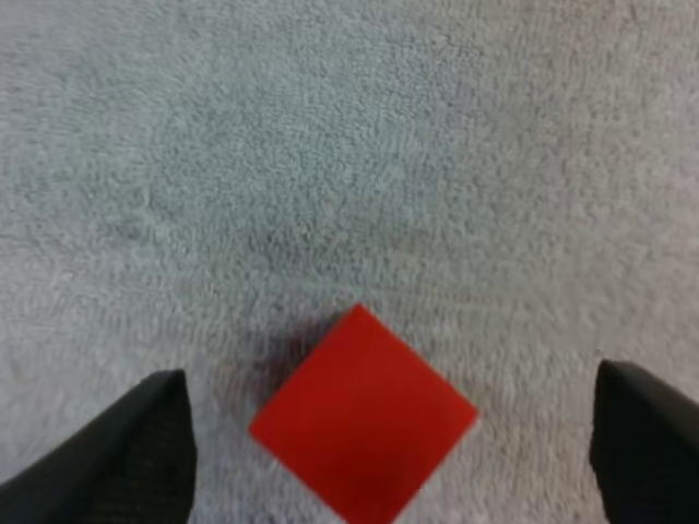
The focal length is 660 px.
How far apart are the spot at column 485, row 207 and the spot at column 175, row 209 in real space, point to point?
About 4 inches
What is the depth value of the spot at column 295, row 306?
About 8 inches
Tell me how far into the scene the spot at column 175, row 209 sits, measured from the camera.
About 7 inches
distance the spot at column 296, row 299 and the spot at column 49, row 449
About 3 inches
Need depth of the spot at column 296, row 299 from the camera.
About 8 inches
Depth estimate for the spot at column 485, row 207, please.
About 8 inches
What is the distance between the camera and the spot at column 260, row 237?
About 8 inches
How distant is the spot at column 260, row 237 from the spot at column 487, row 261?
About 3 inches
